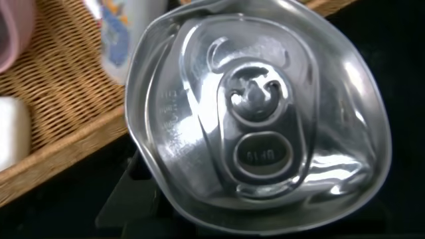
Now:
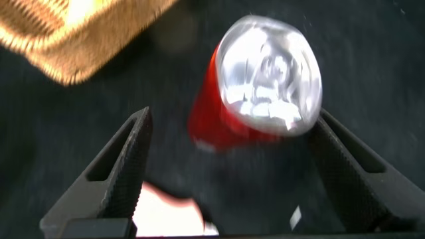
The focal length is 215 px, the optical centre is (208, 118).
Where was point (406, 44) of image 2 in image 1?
out of view
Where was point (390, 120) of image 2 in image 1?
out of view
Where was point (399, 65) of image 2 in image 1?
out of view
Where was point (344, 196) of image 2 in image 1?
on the gripper
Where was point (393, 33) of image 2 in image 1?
out of view
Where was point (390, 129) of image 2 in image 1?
out of view
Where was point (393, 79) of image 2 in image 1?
out of view
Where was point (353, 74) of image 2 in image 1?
out of view
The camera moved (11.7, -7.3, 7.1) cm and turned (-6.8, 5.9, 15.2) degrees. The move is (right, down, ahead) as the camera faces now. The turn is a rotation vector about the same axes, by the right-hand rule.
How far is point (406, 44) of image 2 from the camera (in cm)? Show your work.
Same point in image 1: out of view, so can't triangulate
Estimated depth: about 32.3 cm
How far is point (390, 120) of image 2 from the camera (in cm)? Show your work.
Same point in image 1: out of view, so can't triangulate
Estimated depth: about 28.9 cm
